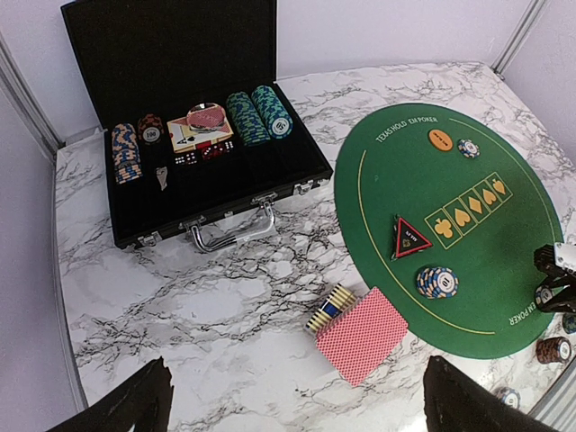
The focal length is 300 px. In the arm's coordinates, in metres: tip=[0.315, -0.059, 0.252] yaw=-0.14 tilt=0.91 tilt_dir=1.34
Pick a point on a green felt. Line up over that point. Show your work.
Green felt: at (394, 175)
Spot straight below the gripper: (271, 371)
Error right in the image ~ 0.184 m
Error up in the image ~ 0.274 m
Image right, in the arm's axes = (cos(yaw), sin(yaw)) = (cos(-0.14), sin(-0.14)) = (0.990, -0.140)
Image up, in the arm's axes = (-sin(yaw), cos(yaw)) = (0.140, 0.990)
Move = error right * image right + error up * image up = 0.184 * (0.990, -0.140) + 0.274 * (0.140, 0.990) = (0.221, 0.245) m
Goal = tip + move = (0.315, -0.059) + (0.221, 0.245) = (0.536, 0.186) m
Distance to move = sqrt(0.221**2 + 0.245**2) = 0.330 m
Lined up already (within 0.02 m)? 0.330 >= 0.02, so no
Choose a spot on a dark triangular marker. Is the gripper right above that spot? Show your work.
Dark triangular marker: at (410, 242)
Spot straight below the gripper: (271, 371)
Error right in the image ~ 0.183 m
Error up in the image ~ 0.158 m
Image right, in the arm's axes = (cos(yaw), sin(yaw)) = (cos(-0.14), sin(-0.14)) = (0.990, -0.140)
Image up, in the arm's axes = (-sin(yaw), cos(yaw)) = (0.140, 0.990)
Move = error right * image right + error up * image up = 0.183 * (0.990, -0.140) + 0.158 * (0.140, 0.990) = (0.203, 0.131) m
Goal = tip + move = (0.315, -0.059) + (0.203, 0.131) = (0.518, 0.072) m
Distance to move = sqrt(0.203**2 + 0.131**2) = 0.242 m
Lined up (within 0.02 m)? 0.242 >= 0.02, so no
